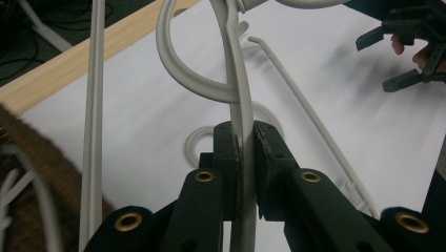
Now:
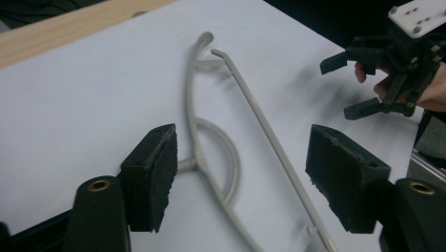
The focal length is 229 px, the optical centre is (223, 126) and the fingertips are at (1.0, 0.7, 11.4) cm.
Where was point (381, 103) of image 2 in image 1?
[420, 74]
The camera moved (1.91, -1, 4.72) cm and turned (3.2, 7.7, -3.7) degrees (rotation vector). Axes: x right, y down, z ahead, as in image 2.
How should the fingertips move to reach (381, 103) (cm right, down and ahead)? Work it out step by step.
Same point in image 1: (420, 74)
Lens distortion: small
With the camera's turn undone = (420, 74) rotated by (-3.2, -7.7, 3.7) degrees = (372, 102)
Parallax in x = 372 - 381 = -9 px, too small to triangulate
Depth ≈ 28.2 cm
Right of the camera ≈ 19.7 cm
Down from the camera ≈ -2.8 cm
From the fingertips = (right, down, depth) - fingertips = (19.7, -2.8, 28.2) - (1.0, 0.7, 11.4) = (18.7, -3.5, 16.8) cm
If I closed now, would that point be between the fingertips? no
